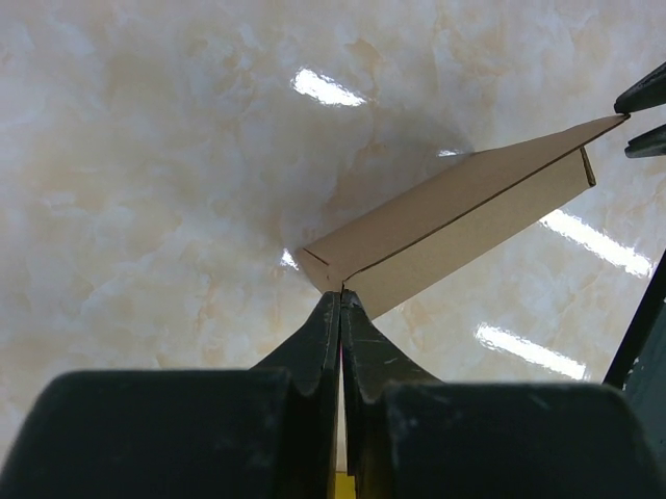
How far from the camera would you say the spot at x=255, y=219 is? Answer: 23.0 cm
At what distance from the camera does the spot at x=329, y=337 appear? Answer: 9.9 cm
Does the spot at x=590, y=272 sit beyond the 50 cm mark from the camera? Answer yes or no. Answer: no
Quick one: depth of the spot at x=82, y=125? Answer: 20.1 cm
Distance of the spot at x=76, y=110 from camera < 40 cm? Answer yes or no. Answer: yes
